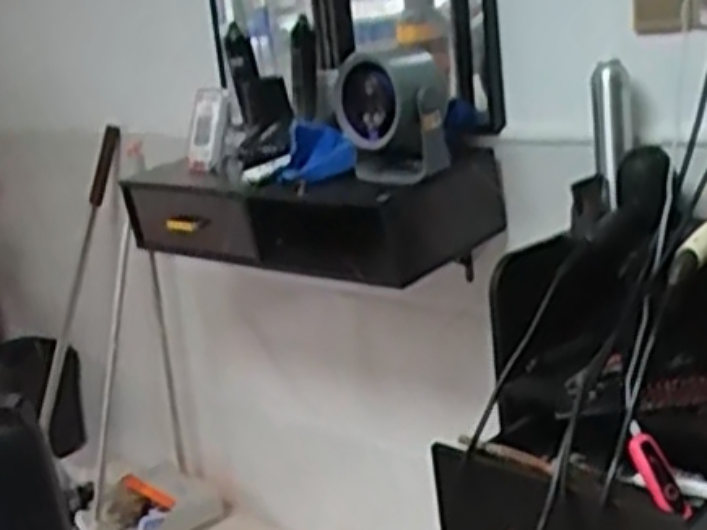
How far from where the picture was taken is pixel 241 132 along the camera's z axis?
1.81m

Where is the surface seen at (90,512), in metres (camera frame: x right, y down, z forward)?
(-0.575, 0.541, 2.166)

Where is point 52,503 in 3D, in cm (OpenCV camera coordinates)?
(-41.9, 33.2, 138.3)

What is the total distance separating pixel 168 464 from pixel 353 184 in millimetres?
1195

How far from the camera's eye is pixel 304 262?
1626 millimetres

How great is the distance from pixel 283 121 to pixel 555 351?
0.65 meters

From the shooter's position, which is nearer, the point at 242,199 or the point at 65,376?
the point at 242,199

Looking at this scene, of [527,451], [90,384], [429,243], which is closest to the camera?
[527,451]

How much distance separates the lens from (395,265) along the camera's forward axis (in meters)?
1.41

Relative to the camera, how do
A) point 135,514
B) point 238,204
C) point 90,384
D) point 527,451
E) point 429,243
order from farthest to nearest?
point 90,384
point 135,514
point 238,204
point 429,243
point 527,451

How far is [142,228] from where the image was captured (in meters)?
1.75

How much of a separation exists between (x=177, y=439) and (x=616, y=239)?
4.876ft

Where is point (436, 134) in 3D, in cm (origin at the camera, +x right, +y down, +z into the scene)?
(11.7, -18.5, 139.7)

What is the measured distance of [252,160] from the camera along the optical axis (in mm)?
1693

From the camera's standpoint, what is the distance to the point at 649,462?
108.8 centimetres

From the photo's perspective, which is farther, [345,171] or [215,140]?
[215,140]

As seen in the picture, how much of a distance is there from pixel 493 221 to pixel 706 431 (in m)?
0.50

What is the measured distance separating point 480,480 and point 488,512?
36 millimetres

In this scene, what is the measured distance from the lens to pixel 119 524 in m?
2.16

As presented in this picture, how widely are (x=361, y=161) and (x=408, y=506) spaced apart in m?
1.08

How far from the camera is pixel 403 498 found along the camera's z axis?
2299 millimetres

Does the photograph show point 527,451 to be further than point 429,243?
No

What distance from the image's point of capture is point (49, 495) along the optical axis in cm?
138.1
